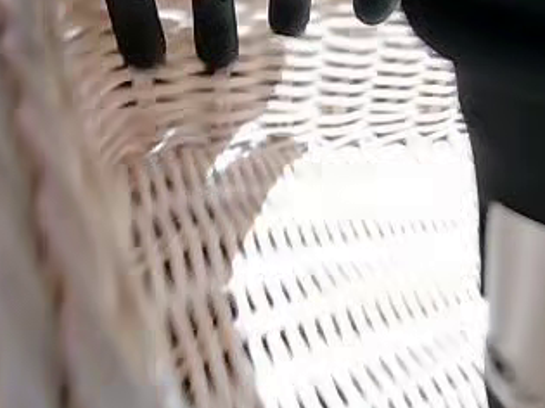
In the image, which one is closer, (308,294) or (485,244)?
(485,244)

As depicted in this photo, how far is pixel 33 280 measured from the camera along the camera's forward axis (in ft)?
0.257

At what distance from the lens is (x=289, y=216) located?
0.642 feet

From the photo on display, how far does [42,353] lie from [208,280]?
0.304 ft

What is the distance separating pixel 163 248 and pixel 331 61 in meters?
0.087

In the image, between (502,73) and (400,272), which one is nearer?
(502,73)

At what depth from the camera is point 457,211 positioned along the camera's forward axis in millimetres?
239

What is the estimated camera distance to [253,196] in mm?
193

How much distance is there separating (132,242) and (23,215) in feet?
0.270

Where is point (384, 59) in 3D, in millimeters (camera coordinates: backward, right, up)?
(-199, 41, 53)

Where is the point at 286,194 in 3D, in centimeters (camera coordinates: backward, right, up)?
(-20.1, 0.5, 0.4)

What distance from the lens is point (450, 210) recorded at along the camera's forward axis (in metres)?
0.237

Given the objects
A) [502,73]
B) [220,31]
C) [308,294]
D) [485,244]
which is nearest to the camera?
[502,73]

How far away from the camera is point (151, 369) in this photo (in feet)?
0.285

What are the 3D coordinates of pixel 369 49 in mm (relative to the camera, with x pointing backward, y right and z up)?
(-193, 34, 55)

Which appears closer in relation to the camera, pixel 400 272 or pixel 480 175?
pixel 480 175

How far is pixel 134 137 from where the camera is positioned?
16.9 centimetres

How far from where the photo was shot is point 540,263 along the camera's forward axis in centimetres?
7.1

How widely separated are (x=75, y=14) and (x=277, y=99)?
78 mm

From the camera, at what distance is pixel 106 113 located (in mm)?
155

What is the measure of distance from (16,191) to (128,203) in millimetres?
87

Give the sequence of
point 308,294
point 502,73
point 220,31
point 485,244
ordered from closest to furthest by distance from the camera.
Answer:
point 502,73, point 485,244, point 220,31, point 308,294
